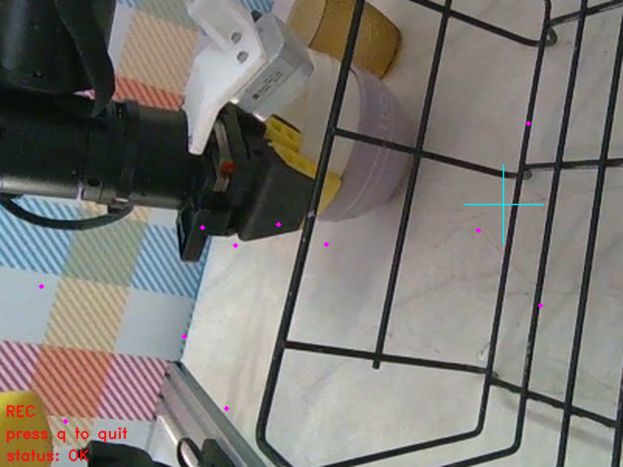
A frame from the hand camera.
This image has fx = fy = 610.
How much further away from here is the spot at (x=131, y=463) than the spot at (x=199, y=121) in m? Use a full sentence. The distance from the camera to the spot at (x=131, y=463) exceeds that to the spot at (x=199, y=121) by 0.207 m.
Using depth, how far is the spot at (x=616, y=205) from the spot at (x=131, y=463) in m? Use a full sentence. Measured point to point, the spot at (x=616, y=205) and the spot at (x=131, y=463) are 0.427 m apart.
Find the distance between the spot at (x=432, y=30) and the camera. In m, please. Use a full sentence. The spot at (x=432, y=30) appears at a camera distance of 0.451 m.
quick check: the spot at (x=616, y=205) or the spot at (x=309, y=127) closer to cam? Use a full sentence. Depth-wise, of the spot at (x=616, y=205) and the spot at (x=309, y=127), the nearer is the spot at (x=616, y=205).
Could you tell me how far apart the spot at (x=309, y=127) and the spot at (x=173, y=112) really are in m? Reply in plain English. Straight-line distance, the spot at (x=309, y=127) to the spot at (x=173, y=112): 0.085 m.
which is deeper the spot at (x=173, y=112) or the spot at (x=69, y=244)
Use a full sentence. Of the spot at (x=173, y=112) and the spot at (x=69, y=244), the one with the larger depth is the spot at (x=69, y=244).
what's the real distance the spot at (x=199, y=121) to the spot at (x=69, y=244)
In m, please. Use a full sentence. From the spot at (x=199, y=121) to the spot at (x=69, y=244) it is 0.522 m.
